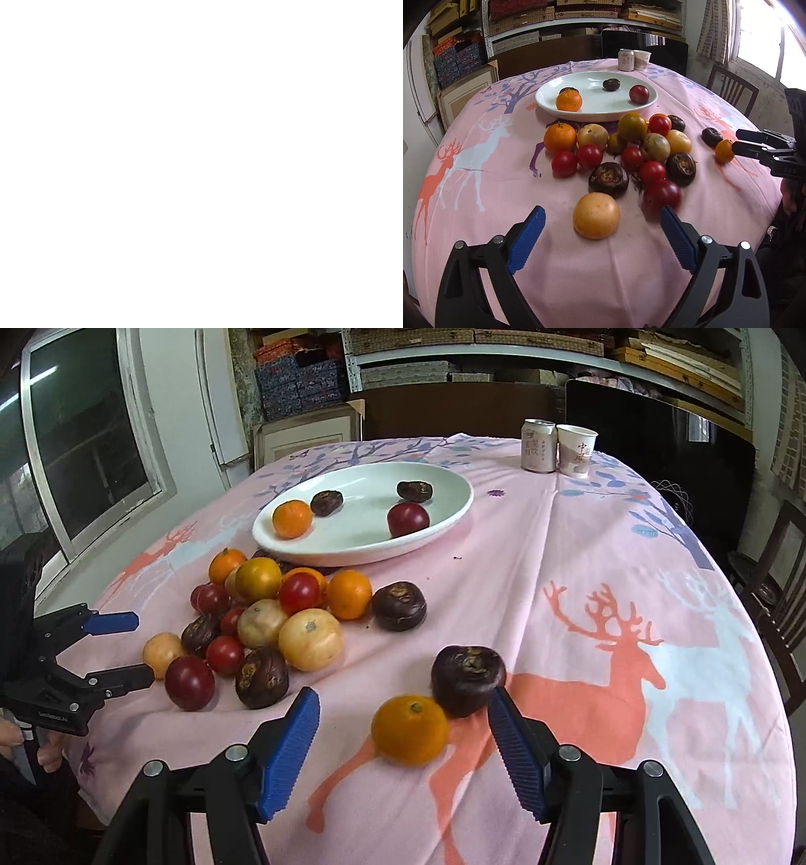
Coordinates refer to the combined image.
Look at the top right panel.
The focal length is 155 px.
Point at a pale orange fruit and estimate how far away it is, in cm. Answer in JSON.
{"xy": [596, 215], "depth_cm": 12.2}
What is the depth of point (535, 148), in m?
0.218
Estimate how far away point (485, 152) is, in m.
0.208
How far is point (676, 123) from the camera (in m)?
0.237
